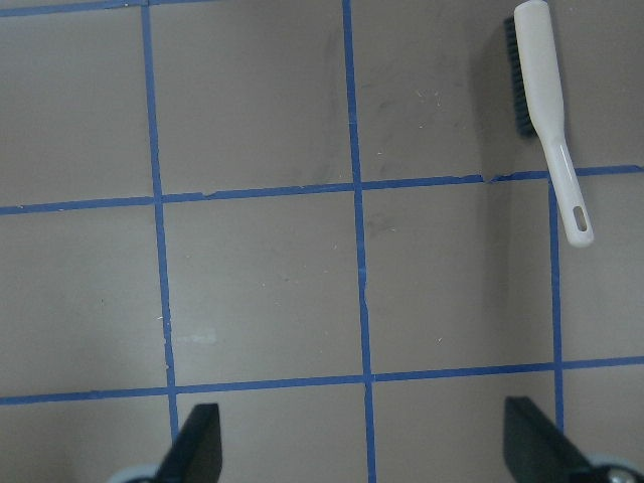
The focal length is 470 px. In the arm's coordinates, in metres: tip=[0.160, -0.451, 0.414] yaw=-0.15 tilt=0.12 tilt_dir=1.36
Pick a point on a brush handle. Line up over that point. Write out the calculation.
Brush handle: at (580, 235)
Going straight down, the gripper lands at: (335, 296)
Offset right in the image ≈ 0.250 m
Offset up in the image ≈ 0.066 m
Image right, in the arm's axes = (cos(yaw), sin(yaw)) = (cos(-0.15), sin(-0.15)) = (0.989, -0.149)
Image up, in the arm's axes = (-sin(yaw), cos(yaw)) = (0.149, 0.989)
Move = offset right · image right + offset up · image up = 0.250 · (0.989, -0.149) + 0.066 · (0.149, 0.989) = (0.257, 0.028) m
New position = tip + move = (0.160, -0.451) + (0.257, 0.028) = (0.417, -0.423) m
Length of the move = √(0.257² + 0.028²) = 0.259 m
Already lined up (within 0.02 m)? 0.259 ≥ 0.02, so no
